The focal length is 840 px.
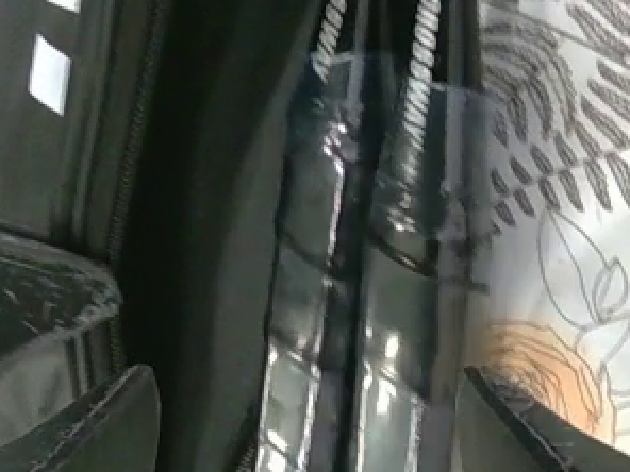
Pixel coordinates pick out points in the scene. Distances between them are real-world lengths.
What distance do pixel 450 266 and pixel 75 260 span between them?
81 millimetres

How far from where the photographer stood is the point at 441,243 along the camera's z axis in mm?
166

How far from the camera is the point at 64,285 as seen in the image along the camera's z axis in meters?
0.182

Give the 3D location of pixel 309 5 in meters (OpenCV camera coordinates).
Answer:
(-0.001, -0.050, 0.186)

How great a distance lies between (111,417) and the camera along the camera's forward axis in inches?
4.74

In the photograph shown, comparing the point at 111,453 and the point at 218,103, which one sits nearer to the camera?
the point at 111,453

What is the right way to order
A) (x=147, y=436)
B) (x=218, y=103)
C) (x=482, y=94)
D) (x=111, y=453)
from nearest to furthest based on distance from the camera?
(x=111, y=453) → (x=147, y=436) → (x=482, y=94) → (x=218, y=103)

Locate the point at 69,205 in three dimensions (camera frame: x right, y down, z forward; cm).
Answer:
(-5.4, -0.7, 18.4)

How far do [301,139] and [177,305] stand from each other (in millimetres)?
59

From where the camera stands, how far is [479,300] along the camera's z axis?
17.7 cm

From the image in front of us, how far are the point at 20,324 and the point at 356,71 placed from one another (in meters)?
0.089

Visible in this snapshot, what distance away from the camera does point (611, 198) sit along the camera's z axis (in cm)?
16.4

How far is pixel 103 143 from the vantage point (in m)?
0.178

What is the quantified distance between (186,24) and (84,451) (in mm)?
108

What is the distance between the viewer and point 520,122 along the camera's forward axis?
173mm

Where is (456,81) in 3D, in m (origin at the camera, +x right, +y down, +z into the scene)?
(0.027, -0.029, 0.161)

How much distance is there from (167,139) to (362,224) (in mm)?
52

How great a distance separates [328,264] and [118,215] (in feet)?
0.158

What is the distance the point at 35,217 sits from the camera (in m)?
0.230

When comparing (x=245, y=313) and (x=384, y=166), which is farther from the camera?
(x=245, y=313)

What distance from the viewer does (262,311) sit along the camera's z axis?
0.684 feet

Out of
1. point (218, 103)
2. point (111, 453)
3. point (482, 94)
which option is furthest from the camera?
point (218, 103)
